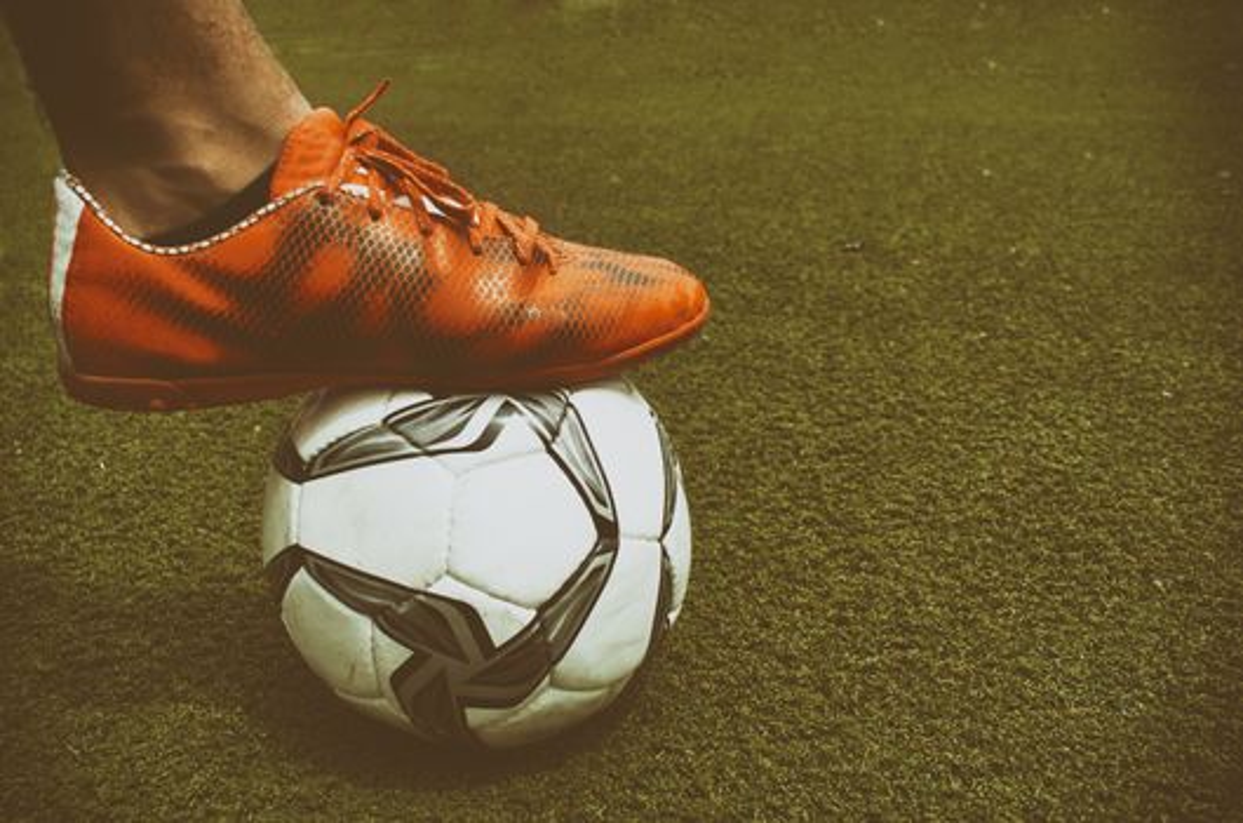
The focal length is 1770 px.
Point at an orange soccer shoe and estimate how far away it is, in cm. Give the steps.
Position in the image: (348, 288)
Endpoints: (52, 292), (701, 288)
Size in the image = √((701 − 52)² + (292 − 288)²) = 649 px
True size ≈ 31.7 cm
Distance from the camera = focal length × true size / size in the image = 1770 × 31.7 / 649 = 86.5 cm
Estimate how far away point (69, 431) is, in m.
1.17
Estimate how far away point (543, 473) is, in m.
0.84
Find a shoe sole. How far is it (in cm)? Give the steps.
Position in the image: (311, 382)
Endpoints: (71, 396), (706, 320)
Size in the image = √((706 − 71)² + (396 − 320)²) = 640 px
True size ≈ 31.9 cm
Distance from the camera = focal length × true size / size in the image = 1770 × 31.9 / 640 = 88.2 cm
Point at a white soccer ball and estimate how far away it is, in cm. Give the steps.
Position in the image: (475, 551)
Endpoints: (264, 551), (687, 556)
Size in the image = √((687 − 264)² + (556 − 551)²) = 423 px
True size ≈ 20.2 cm
Distance from the camera = focal length × true size / size in the image = 1770 × 20.2 / 423 = 84.5 cm
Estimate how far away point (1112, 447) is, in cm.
111.6
